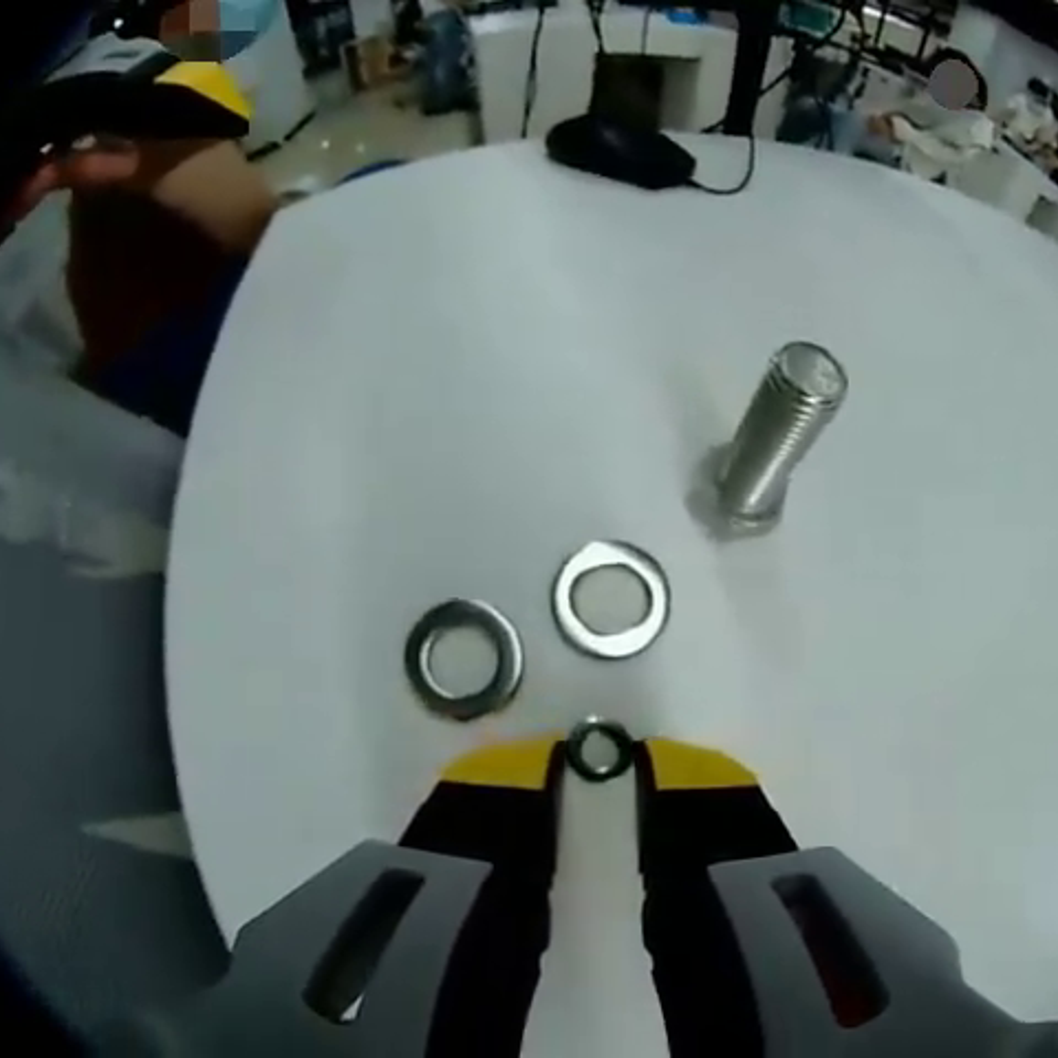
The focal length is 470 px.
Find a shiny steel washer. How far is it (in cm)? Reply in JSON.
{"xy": [605, 552], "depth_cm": 14.5}
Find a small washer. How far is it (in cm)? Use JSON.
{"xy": [448, 616], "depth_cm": 13.7}
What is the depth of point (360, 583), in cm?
14.2
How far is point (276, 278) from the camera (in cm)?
21.3
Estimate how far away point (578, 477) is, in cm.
15.6
